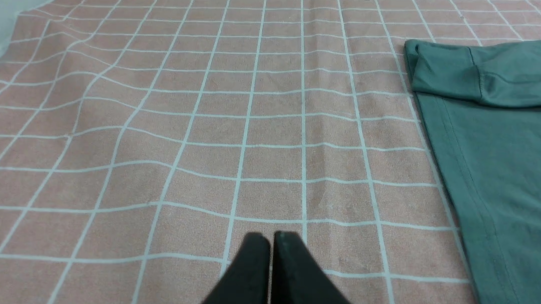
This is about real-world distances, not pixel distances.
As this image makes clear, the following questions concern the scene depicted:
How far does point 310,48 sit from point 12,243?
33.6cm

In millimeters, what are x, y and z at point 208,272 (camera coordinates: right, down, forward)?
(-35, 69, 257)

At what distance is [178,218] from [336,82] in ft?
0.713

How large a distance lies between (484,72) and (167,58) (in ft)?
1.010

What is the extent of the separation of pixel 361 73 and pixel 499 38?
184 mm

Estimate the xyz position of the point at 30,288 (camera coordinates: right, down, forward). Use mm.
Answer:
(-135, 77, 254)

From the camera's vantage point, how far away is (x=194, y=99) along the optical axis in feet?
1.340

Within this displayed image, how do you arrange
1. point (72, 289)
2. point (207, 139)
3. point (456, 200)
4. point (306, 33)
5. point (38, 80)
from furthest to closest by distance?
point (306, 33) → point (38, 80) → point (207, 139) → point (456, 200) → point (72, 289)

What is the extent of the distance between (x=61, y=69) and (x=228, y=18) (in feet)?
0.702

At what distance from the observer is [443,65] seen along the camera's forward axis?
17.23 inches

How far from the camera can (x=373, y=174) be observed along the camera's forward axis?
328mm

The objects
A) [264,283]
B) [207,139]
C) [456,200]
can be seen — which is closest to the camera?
[264,283]

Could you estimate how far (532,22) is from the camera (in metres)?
0.541

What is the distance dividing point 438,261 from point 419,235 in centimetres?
2.0

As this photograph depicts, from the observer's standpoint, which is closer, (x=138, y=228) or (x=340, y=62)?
(x=138, y=228)

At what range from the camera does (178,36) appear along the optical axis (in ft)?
1.689

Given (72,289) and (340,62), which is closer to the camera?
(72,289)

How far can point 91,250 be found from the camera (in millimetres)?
273

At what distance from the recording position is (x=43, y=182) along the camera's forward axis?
32.1 cm

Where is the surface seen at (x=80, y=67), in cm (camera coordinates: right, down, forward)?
(-18.0, -8.1, 42.8)

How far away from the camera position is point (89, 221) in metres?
0.291

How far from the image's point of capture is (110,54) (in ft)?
1.554

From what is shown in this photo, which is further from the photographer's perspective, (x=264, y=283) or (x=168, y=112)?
(x=168, y=112)
